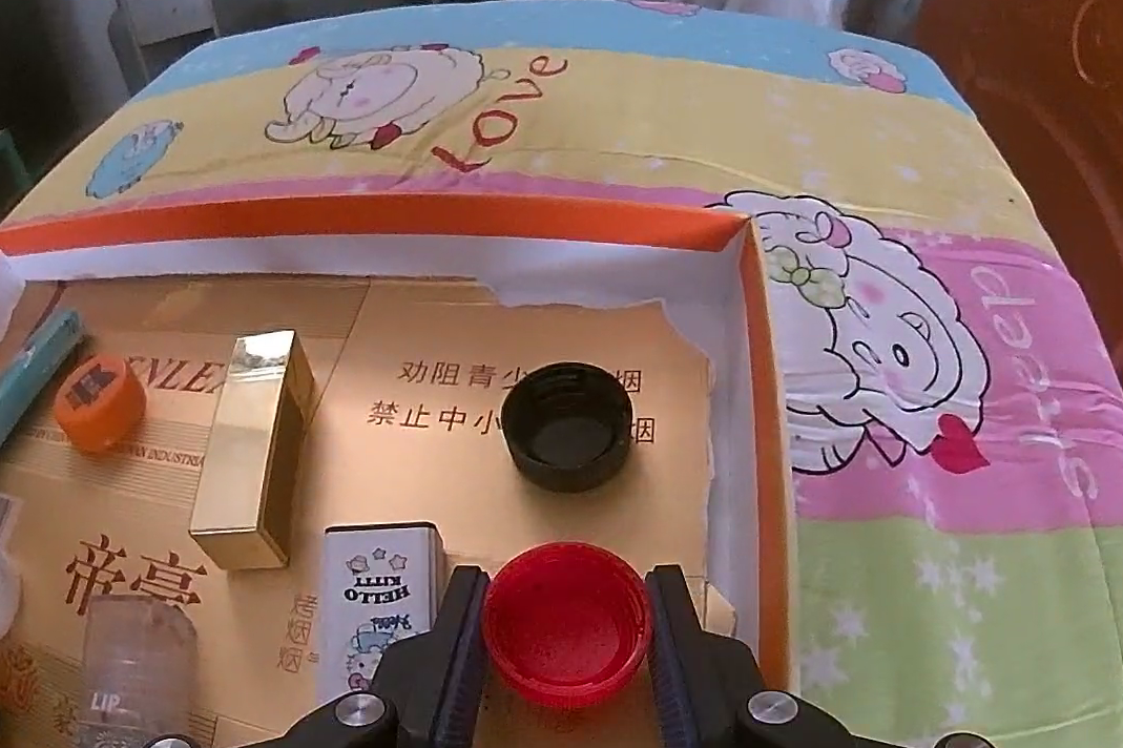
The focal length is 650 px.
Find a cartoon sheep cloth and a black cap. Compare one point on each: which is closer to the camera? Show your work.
Cartoon sheep cloth: pixel (878, 359), depth: about 17.7 cm
Black cap: pixel (569, 412), depth: about 15.4 cm
Compare the depths: 15.4 < 17.7
Closer: black cap
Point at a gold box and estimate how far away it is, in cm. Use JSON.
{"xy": [243, 506], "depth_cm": 12.6}
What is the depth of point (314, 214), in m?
0.173
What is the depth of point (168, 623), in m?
0.115
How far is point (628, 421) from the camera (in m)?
0.145
